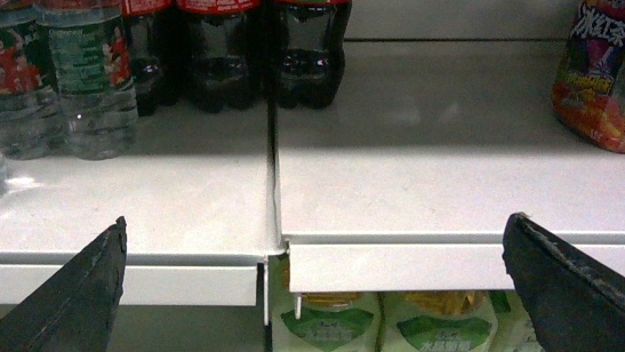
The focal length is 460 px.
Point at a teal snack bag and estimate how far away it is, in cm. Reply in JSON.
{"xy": [435, 338], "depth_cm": 37.9}
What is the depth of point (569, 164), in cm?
36.6
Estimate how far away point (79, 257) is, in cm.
8.6
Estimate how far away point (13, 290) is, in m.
0.296
